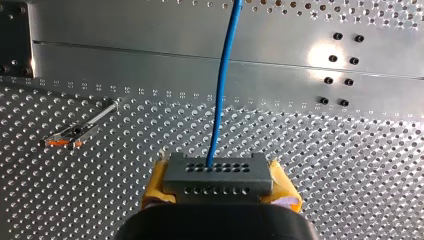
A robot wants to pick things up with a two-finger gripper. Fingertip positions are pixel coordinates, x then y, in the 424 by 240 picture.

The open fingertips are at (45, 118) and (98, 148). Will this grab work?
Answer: Yes

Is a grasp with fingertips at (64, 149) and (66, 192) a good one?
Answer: No

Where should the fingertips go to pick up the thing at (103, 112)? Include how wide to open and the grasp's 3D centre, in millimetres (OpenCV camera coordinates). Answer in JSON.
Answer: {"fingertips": [[64, 150], [81, 119]], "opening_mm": 41, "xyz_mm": [-145, 7, 312]}

